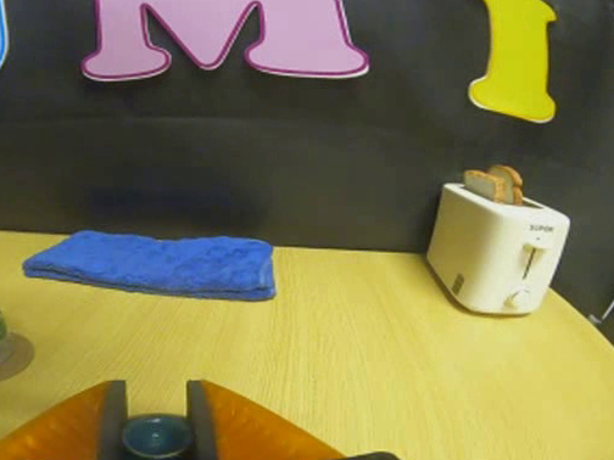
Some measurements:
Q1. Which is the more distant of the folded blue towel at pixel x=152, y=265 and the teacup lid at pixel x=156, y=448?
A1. It would be the folded blue towel.

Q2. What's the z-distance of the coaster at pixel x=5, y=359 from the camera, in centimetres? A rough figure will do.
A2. Maybe 25 centimetres.

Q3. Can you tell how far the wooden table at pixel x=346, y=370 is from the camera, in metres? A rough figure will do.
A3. Somewhere near 0.34 metres.

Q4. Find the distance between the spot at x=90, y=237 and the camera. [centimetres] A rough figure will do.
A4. Looks like 52 centimetres.

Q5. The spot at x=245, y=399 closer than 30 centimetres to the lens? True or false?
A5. true

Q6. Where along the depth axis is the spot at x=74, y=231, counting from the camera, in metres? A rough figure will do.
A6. About 0.57 metres.

